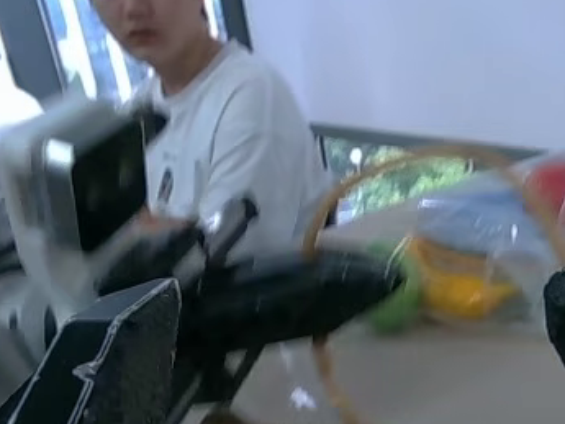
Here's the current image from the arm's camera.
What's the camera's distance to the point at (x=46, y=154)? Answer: 20.4 centimetres.
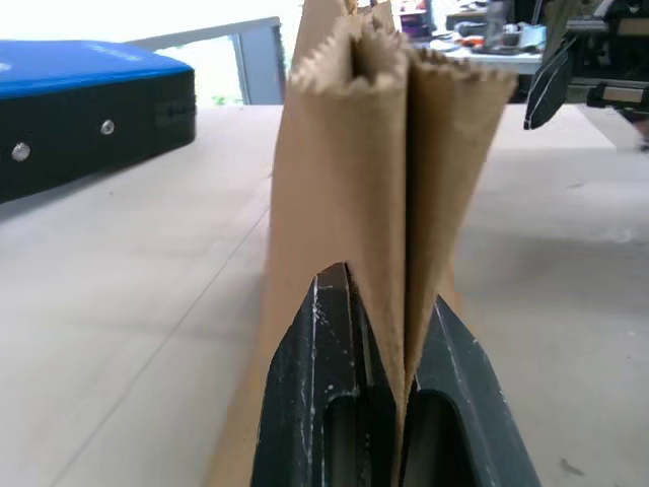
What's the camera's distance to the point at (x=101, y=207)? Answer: 37.7 centimetres.
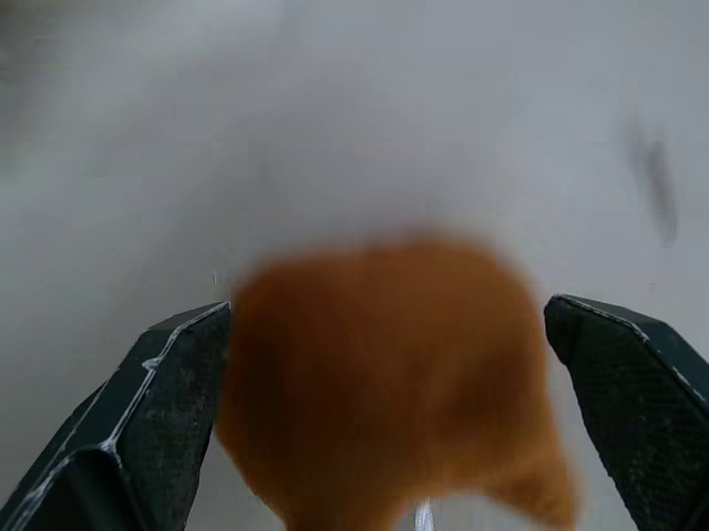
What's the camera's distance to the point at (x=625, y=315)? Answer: 7.9 centimetres.
